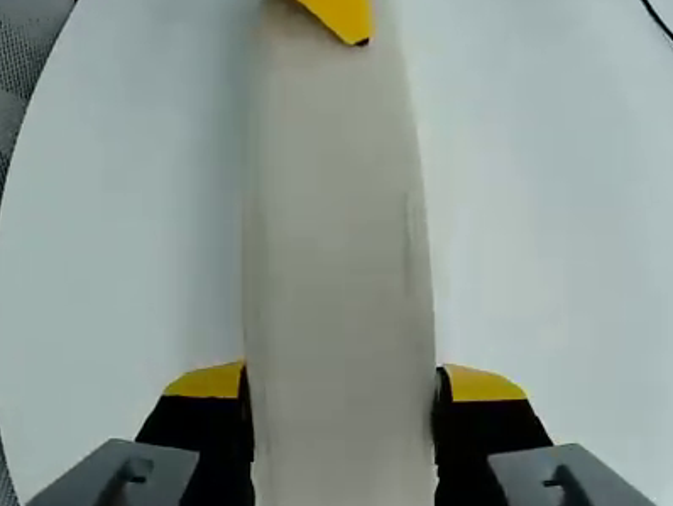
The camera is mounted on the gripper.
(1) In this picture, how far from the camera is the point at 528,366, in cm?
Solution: 13.9 cm.
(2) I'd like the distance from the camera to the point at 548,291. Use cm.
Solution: 14.6 cm.
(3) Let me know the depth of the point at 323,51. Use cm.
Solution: 11.0 cm.
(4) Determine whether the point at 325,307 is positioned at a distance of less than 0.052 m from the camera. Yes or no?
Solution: No.
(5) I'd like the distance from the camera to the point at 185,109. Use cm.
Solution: 15.8 cm.
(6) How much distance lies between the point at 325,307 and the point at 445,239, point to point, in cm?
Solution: 7.4 cm.
